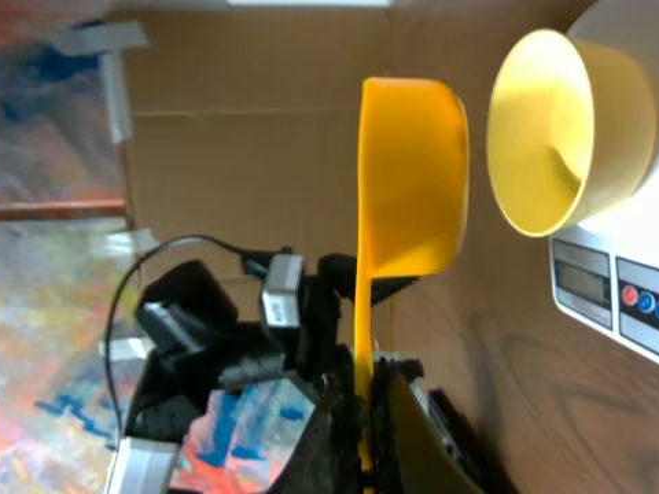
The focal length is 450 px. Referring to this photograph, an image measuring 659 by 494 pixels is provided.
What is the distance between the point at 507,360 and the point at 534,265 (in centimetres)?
13.0

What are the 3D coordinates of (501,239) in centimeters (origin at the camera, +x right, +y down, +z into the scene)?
(19.3, -0.8, 48.8)

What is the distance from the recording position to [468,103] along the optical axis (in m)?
0.554

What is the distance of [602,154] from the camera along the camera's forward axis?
208mm

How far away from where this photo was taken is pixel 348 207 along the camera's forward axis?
3.473ft

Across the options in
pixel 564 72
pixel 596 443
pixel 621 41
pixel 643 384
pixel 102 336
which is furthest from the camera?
pixel 102 336

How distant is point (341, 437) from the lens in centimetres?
7.1

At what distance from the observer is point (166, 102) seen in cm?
98.5

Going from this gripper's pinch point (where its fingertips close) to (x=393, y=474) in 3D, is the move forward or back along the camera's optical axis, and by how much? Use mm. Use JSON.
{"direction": "back", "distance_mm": 36}

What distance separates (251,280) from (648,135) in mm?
920

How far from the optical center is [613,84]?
0.207 meters

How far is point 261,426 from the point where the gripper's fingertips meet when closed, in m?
1.112

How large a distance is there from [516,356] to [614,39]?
12.95 inches

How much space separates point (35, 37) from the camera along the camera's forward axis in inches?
37.34

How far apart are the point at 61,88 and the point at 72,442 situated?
0.823 metres

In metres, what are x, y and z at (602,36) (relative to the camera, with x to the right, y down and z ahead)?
(0.159, -0.123, 0.249)

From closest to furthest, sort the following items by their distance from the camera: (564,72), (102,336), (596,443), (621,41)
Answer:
1. (621,41)
2. (564,72)
3. (596,443)
4. (102,336)

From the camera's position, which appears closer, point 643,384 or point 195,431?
point 643,384

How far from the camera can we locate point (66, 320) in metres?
1.049

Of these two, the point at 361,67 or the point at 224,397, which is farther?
the point at 224,397

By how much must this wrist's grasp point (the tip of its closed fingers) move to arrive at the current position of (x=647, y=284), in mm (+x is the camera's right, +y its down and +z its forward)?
(186, -12, 160)

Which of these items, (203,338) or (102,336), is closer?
(203,338)

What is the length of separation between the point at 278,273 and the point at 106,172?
2.715 feet

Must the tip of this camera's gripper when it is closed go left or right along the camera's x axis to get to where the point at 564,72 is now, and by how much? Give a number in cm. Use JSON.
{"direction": "right", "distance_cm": 13.7}

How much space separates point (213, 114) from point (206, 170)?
0.409 feet

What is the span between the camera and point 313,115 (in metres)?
1.014

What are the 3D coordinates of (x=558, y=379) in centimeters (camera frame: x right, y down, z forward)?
(20.8, 12.0, 39.2)
